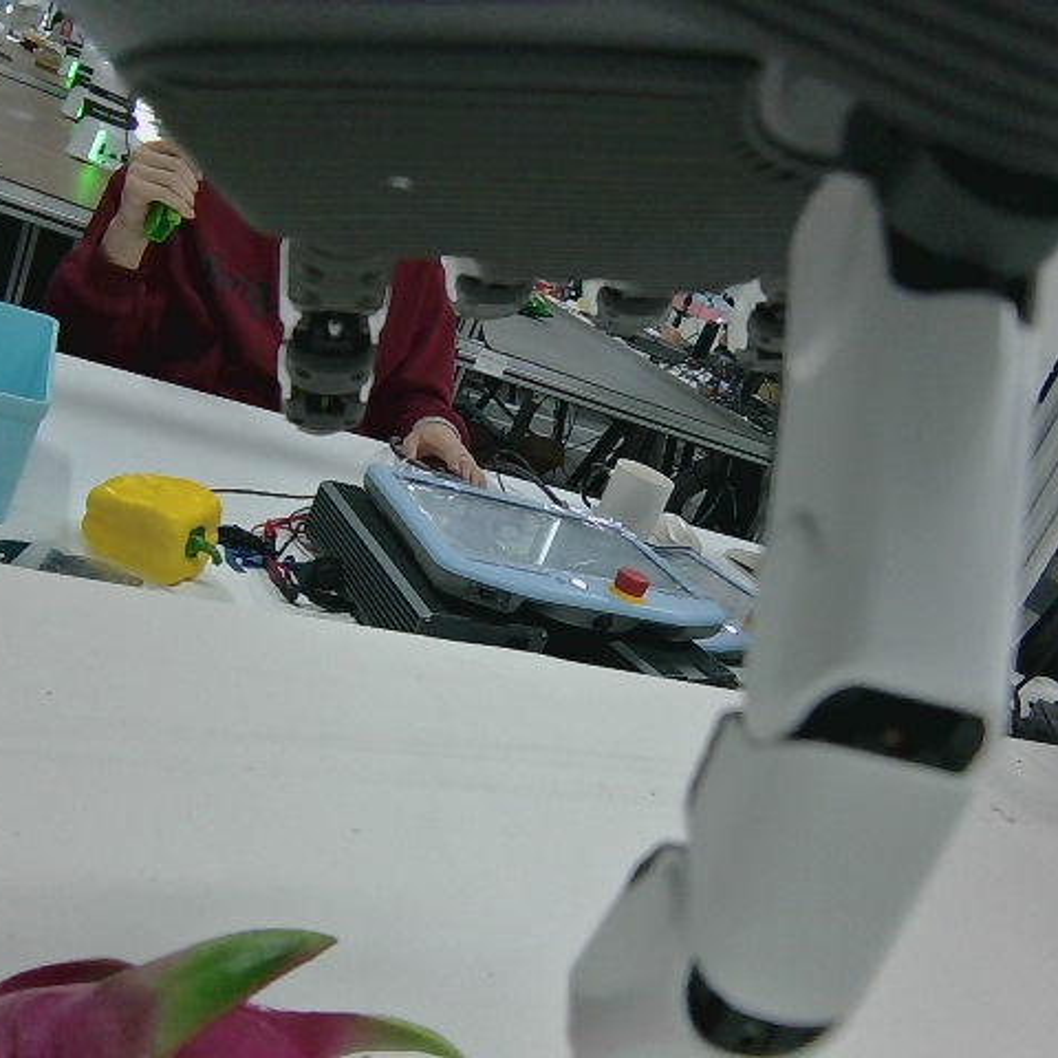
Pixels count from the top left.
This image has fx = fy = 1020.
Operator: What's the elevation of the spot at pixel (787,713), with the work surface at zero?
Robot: 0.251 meters
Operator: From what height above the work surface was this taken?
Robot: 0.280 meters
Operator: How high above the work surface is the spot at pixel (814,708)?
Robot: 0.253 meters
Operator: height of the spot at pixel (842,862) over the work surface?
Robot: 0.242 meters
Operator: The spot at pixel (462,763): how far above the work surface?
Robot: 0.000 meters
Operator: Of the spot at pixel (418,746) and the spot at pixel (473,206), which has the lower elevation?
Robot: the spot at pixel (418,746)
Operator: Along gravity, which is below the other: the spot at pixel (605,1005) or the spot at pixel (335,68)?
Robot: the spot at pixel (605,1005)
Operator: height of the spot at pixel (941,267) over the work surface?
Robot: 0.287 meters
